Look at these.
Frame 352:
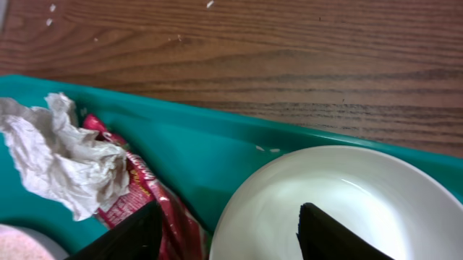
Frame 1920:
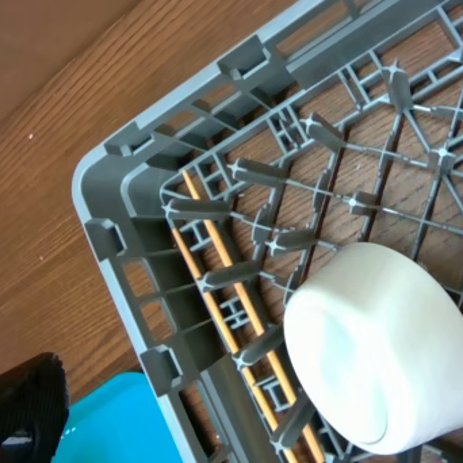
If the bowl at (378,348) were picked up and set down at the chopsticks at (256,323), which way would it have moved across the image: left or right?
Left.
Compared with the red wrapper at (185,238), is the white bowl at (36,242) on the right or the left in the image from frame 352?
Left.
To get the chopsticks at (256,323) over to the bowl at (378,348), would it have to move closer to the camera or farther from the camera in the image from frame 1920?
Closer.
